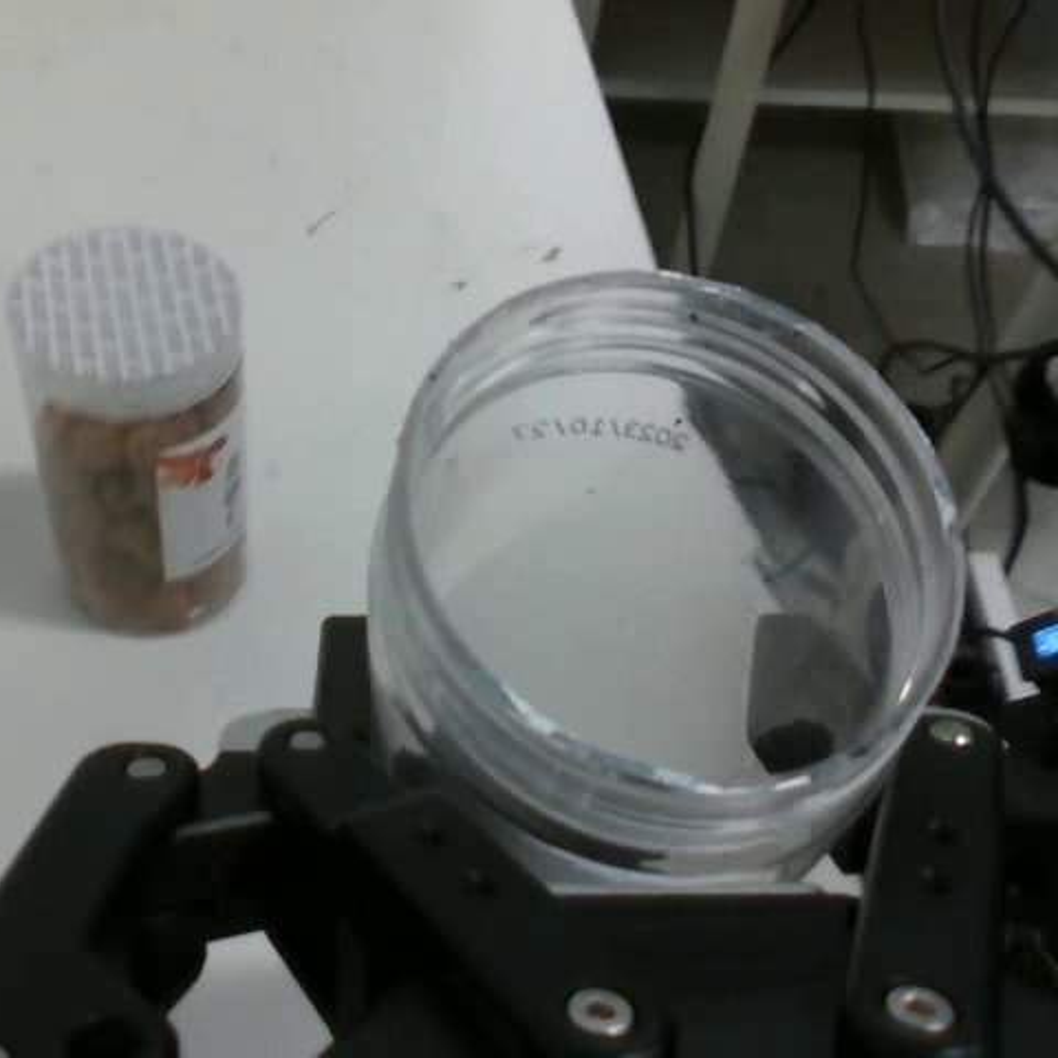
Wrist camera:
the jar near (124,314) len (centimetres): 12.8
depth to the jar near (124,314) (centimetres): 36.3
gripper opening for the jar near (124,314) (centimetres): 6.1
